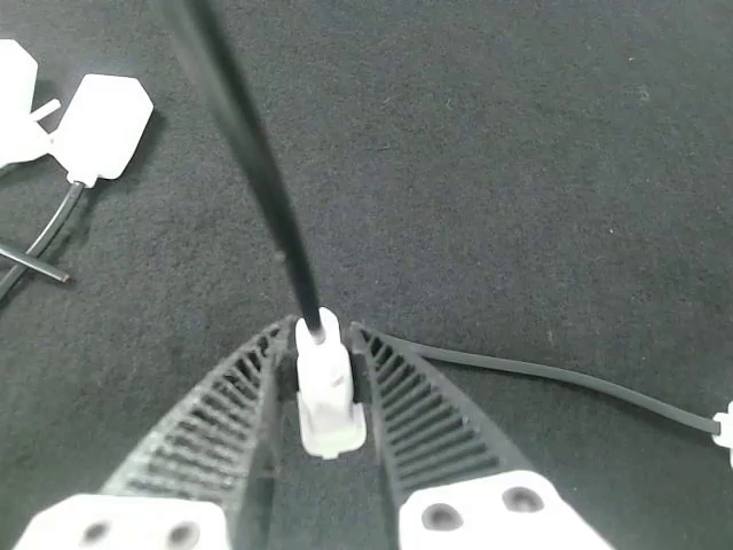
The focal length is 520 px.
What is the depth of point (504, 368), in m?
0.205
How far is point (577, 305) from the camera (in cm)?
21.7
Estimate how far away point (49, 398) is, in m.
0.206
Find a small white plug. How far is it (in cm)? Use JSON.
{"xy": [325, 402], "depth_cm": 12.0}
